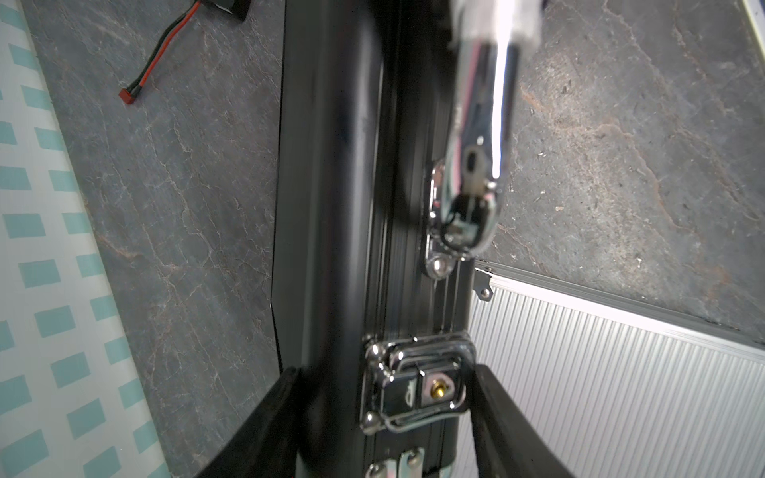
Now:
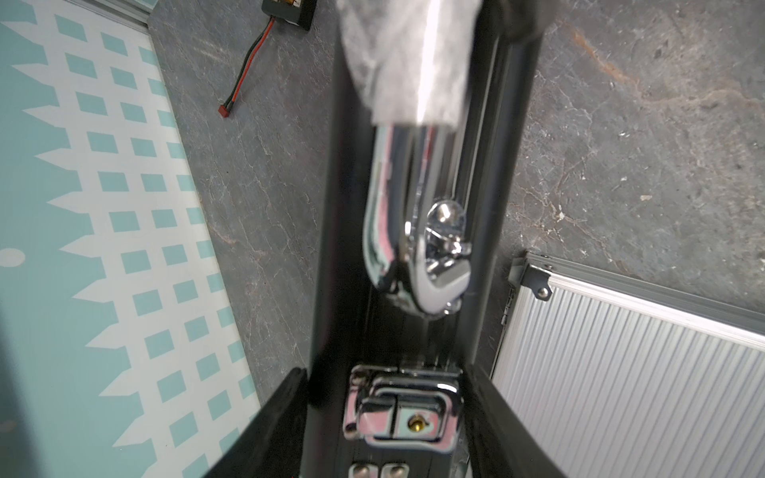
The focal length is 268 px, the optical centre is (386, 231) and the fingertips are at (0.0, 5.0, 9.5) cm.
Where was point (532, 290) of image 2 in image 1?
[476, 292]
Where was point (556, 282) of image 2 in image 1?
[496, 282]
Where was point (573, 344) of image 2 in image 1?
[512, 339]
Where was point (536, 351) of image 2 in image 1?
[480, 350]
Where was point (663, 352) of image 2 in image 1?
[581, 340]
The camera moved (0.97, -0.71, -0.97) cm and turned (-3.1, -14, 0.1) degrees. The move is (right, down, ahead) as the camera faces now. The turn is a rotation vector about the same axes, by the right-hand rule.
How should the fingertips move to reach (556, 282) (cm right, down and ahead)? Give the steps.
In image 1: (496, 282)
Lens distortion: small
With the camera's turn undone = (496, 282) rotated by (3.1, 14, -0.1) degrees = (581, 273)
Parallax in x = 581 - 556 = 25 px
Pixels from centre = 581 - 386 = 195 px
Depth = (focal length * move right - pixels from centre * move ahead) / parallax = (268 * 0.97 - 195 * (-0.97)) / 25 = (259.96 - (-189.15)) / 25 = 449.11 / 25 = 18.0 cm
Right of the camera: about 11.4 cm
Down from the camera: about 3.2 cm
Offset = (right, down, depth) - fingertips = (11.4, 3.2, 18.0) - (0.0, 5.0, 9.5) = (11.4, -1.8, 8.5) cm
Is that point where the fingertips would close? no
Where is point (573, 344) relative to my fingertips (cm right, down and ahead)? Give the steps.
In image 1: (512, 339)
Lens distortion: small
With the camera's turn undone = (512, 339) rotated by (3.1, 14, -0.1) degrees = (600, 338)
Parallax in x = 600 - 573 = 27 px
Pixels from centre = 600 - 386 = 214 px
Depth = (focal length * move right - pixels from centre * move ahead) / parallax = (268 * 0.97 - 214 * (-0.97)) / 27 = (259.96 - (-207.58)) / 27 = 467.54 / 27 = 17.3 cm
Right of the camera: about 12.1 cm
Down from the camera: about 6.8 cm
Offset = (right, down, depth) - fingertips = (12.1, 6.8, 17.3) - (0.0, 5.0, 9.5) = (12.1, 1.8, 7.8) cm
Is that point where the fingertips would close? no
